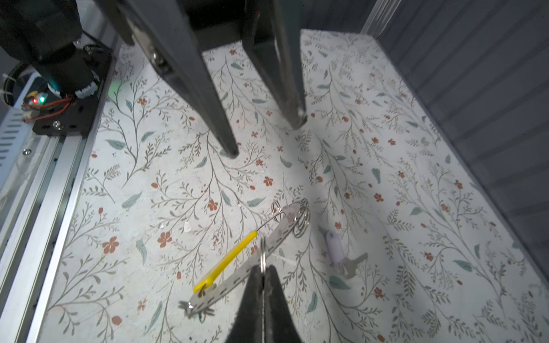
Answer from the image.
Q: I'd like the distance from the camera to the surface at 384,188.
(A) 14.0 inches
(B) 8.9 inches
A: (A)
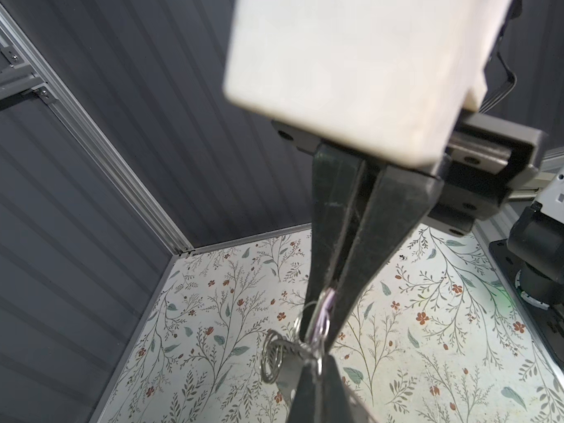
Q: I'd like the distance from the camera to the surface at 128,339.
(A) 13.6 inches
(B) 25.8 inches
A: (B)
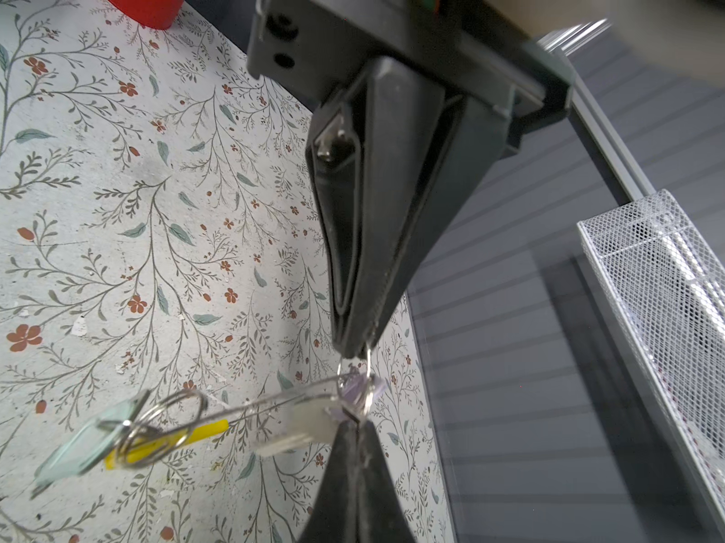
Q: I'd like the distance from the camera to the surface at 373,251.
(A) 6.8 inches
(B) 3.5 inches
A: (B)
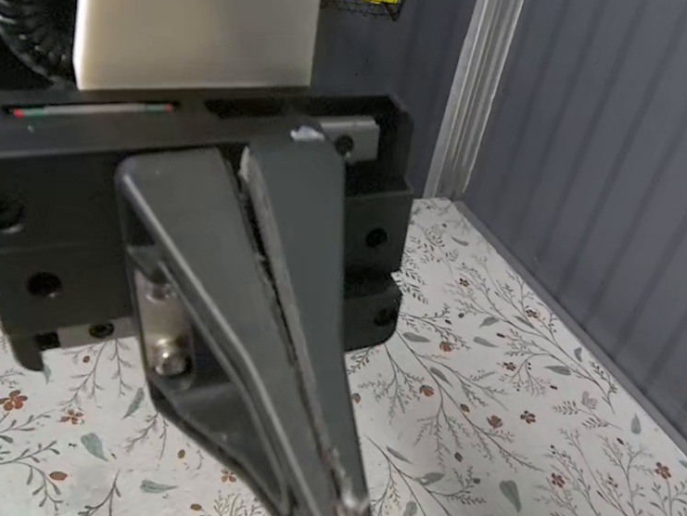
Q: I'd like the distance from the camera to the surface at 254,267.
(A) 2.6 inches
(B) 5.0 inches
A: (B)
